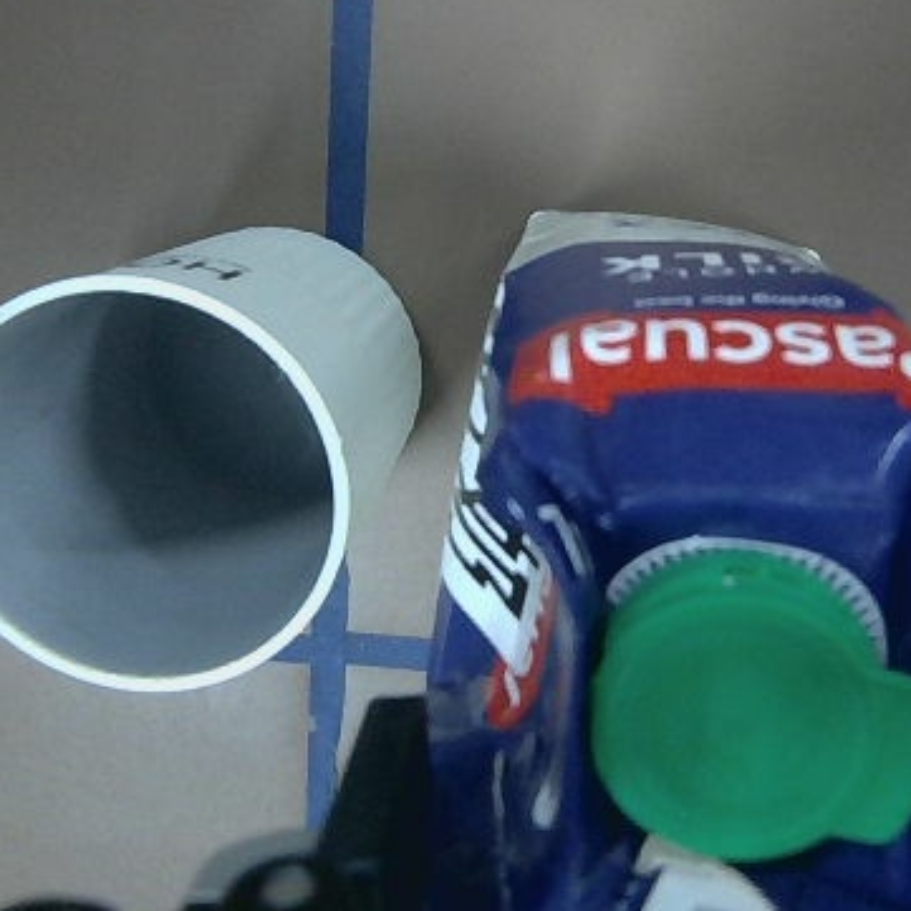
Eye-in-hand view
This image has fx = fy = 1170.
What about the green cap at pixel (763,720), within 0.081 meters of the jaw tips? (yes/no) Yes
